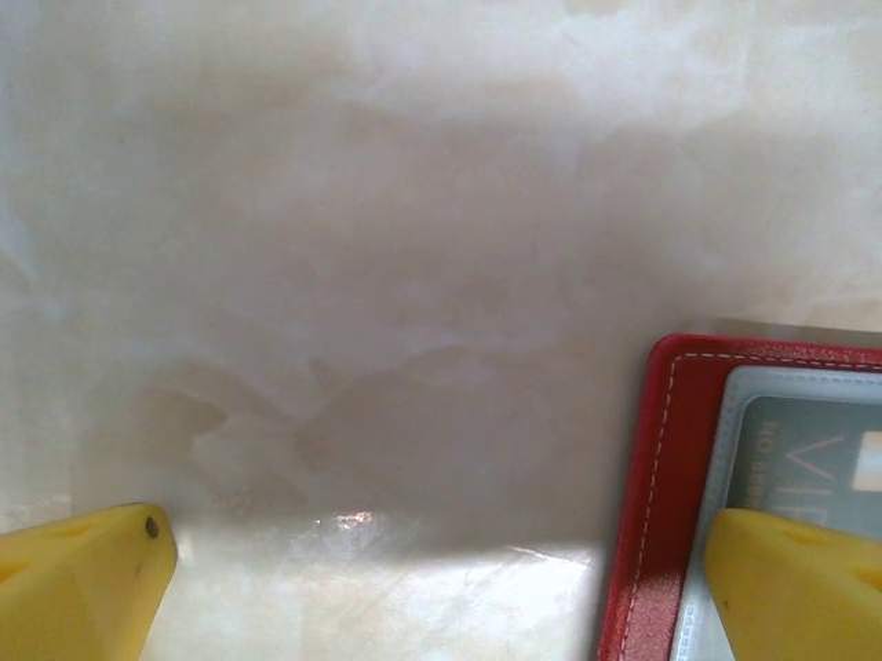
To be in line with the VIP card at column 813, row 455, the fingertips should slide 6.6 cm to the right.
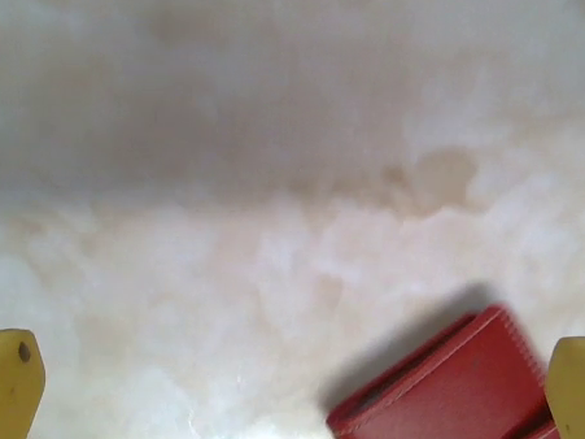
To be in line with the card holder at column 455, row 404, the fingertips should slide 5.7 cm to the right.
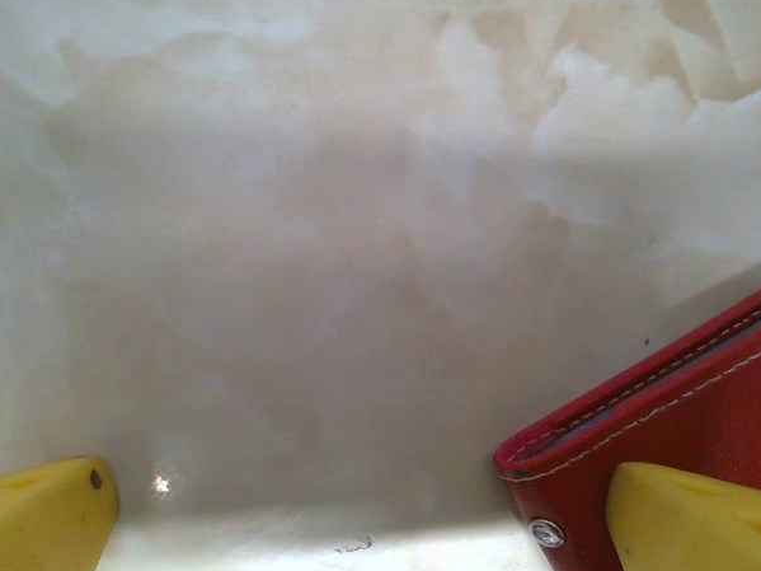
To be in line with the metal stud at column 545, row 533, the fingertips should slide 3.7 cm to the right.
